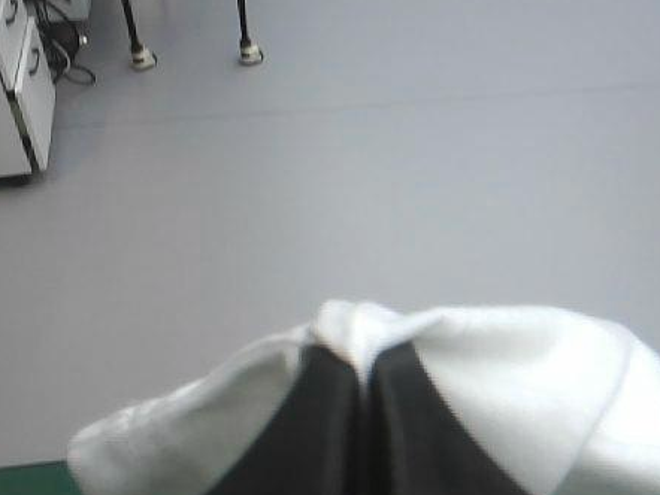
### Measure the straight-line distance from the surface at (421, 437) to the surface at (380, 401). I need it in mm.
About 11 mm.

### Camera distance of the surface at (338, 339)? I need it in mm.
114 mm.

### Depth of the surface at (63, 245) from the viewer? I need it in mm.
1514 mm, roughly.

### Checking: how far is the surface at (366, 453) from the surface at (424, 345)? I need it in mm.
roughly 23 mm

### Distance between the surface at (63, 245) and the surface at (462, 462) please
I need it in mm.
It's about 1534 mm.

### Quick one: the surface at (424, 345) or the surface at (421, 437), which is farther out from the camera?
It would be the surface at (424, 345).

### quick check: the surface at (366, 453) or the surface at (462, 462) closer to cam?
The surface at (462, 462) sits closer.

